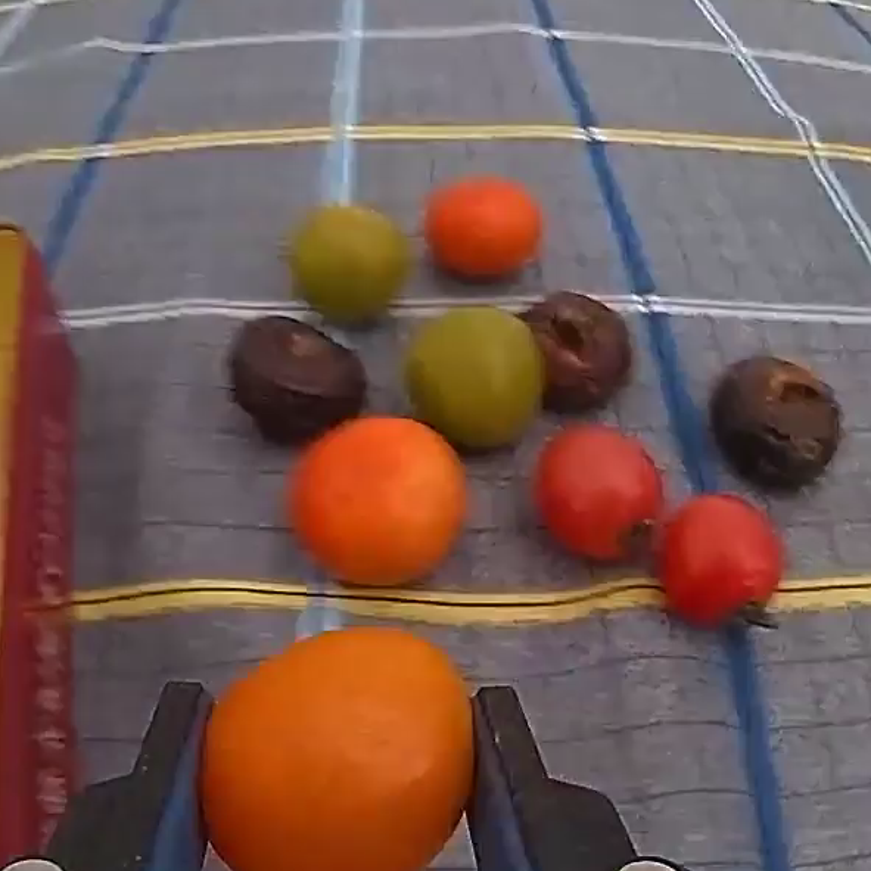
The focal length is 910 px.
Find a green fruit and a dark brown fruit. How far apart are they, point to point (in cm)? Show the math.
Green fruit: at (473, 370), depth ~ 22.5 cm
Dark brown fruit: at (294, 376), depth ~ 23.2 cm
Gap across the image ~ 4.5 cm
Depth gap = 23.2 - 22.5 = 0.7 cm
Total distance = sqrt(gap across the image**2 + depth gap**2) = sqrt(4.5**2 + 0.7**2) = 4.6 cm
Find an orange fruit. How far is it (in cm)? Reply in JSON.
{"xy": [333, 755], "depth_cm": 10.1}
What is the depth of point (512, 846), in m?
0.09
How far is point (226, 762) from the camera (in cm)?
10.4
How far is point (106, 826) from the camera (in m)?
0.09
